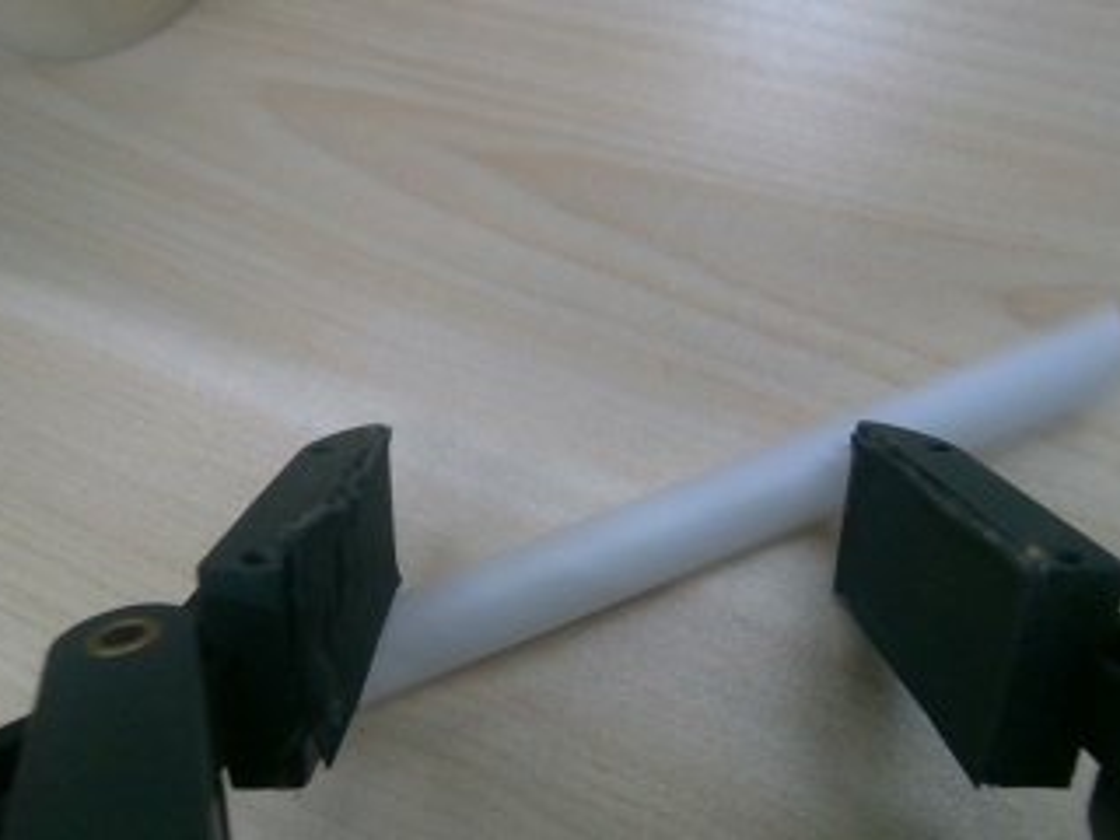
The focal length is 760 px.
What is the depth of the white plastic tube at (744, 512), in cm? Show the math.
True span ≈ 1.2 cm
Opposite edges: (726, 467), (758, 545)
Span in the image = √((758 - 726)² + (545 - 467)²) = 84 px
Depth = focal length × true span / span in the image = 760 × 1.2 / 84 = 10.9 cm
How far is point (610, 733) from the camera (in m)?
0.103
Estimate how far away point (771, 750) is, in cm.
10.1
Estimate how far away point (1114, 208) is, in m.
0.131
